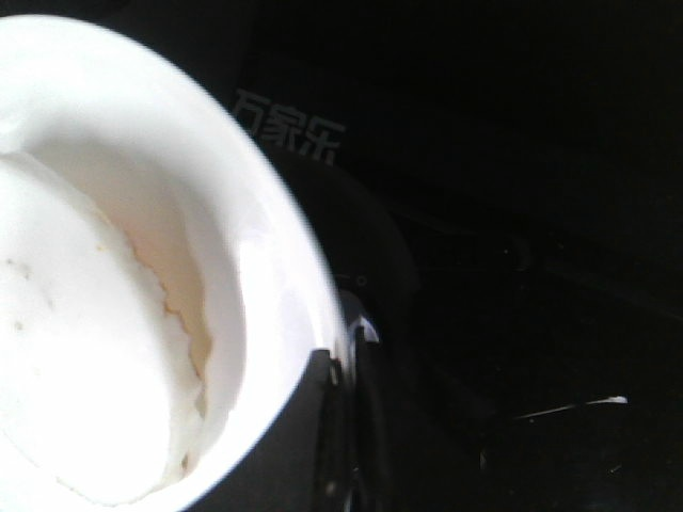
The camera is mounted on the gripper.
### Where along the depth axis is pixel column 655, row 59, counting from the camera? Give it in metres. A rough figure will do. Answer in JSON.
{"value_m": 0.17}

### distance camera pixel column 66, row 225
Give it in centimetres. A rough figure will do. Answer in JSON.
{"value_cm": 13}

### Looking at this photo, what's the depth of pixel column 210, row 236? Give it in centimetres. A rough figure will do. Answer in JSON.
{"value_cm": 13}

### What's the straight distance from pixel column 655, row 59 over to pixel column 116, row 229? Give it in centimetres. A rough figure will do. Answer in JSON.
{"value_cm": 17}

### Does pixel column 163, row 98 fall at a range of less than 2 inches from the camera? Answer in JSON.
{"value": false}

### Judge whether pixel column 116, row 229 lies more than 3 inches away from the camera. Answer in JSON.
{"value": true}

